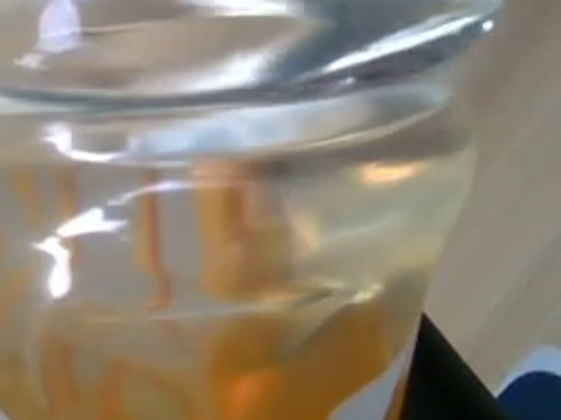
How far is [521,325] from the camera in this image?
0.305 metres

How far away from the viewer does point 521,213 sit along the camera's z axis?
33.2 centimetres

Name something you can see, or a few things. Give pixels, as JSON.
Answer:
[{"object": "bottle", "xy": [164, 300]}]

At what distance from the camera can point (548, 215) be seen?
0.318 metres

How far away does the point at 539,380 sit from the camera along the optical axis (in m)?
0.187

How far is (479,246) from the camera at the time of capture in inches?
13.63

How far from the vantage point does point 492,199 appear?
353 mm

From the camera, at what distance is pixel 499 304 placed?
0.320m
